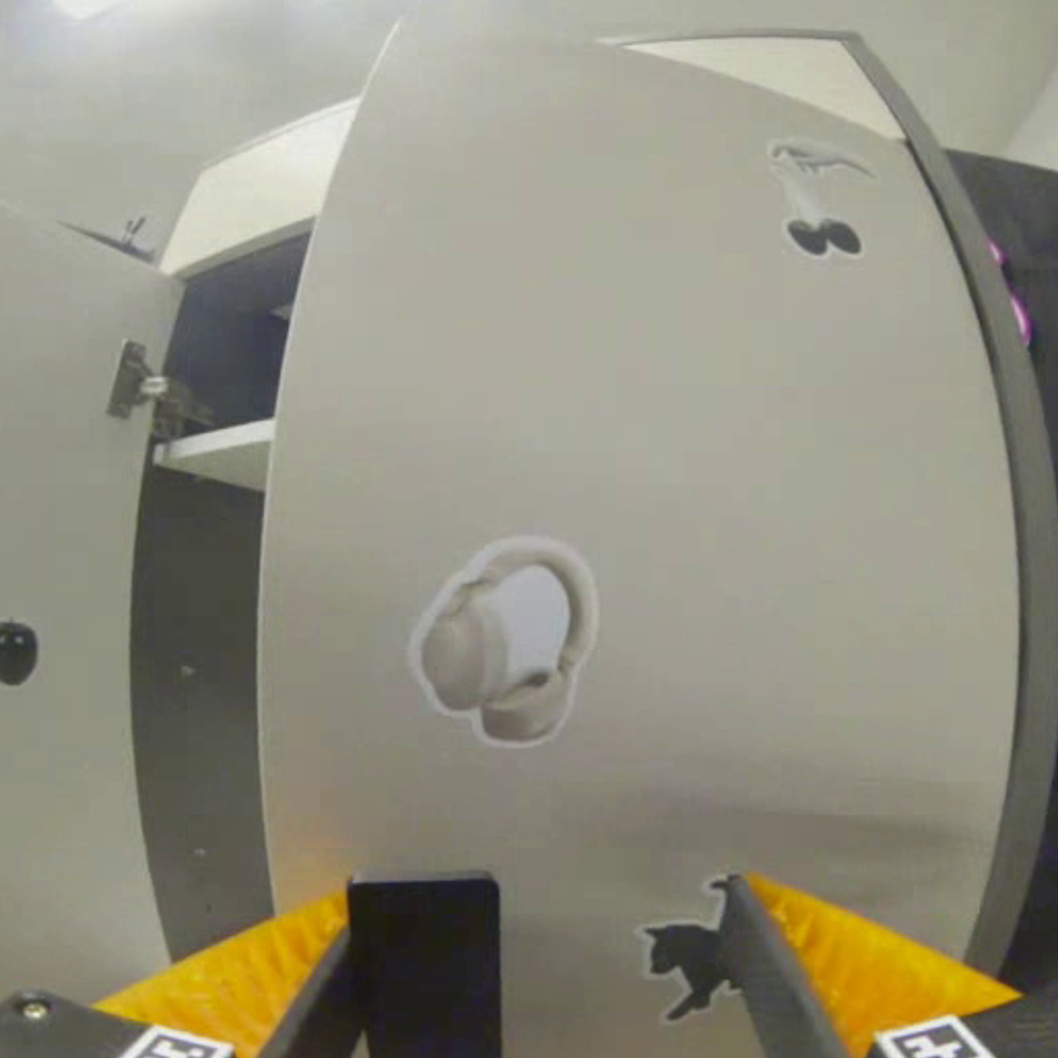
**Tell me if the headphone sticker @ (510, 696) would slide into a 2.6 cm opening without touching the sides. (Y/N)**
N

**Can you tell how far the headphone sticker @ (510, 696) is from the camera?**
roughly 0.143 m

